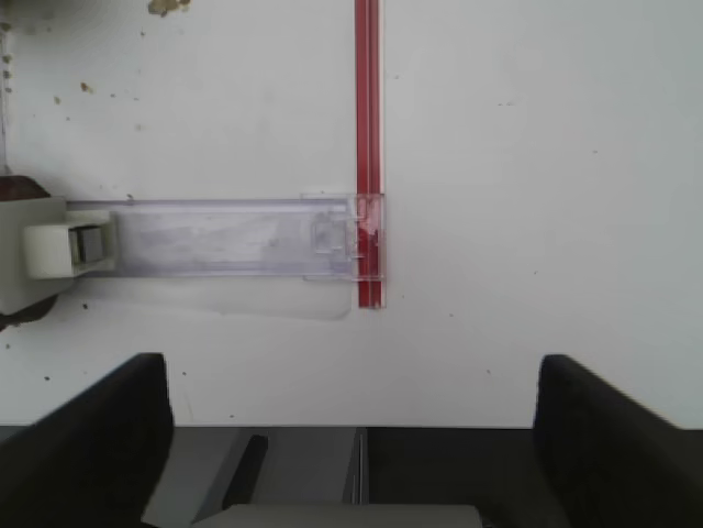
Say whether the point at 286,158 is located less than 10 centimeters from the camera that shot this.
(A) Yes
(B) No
(B) No
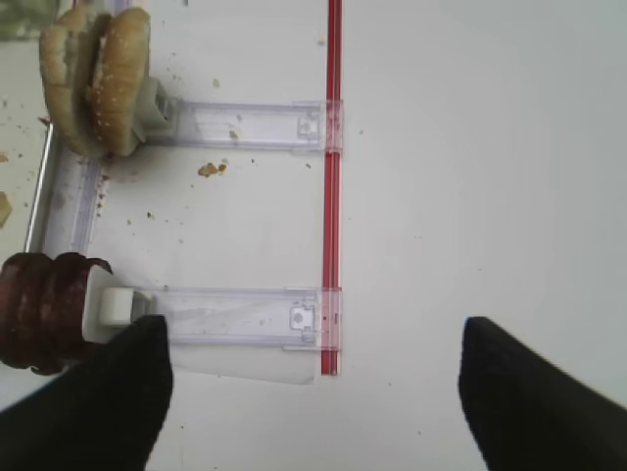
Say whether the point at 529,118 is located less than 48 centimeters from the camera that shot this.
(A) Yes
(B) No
(A) Yes
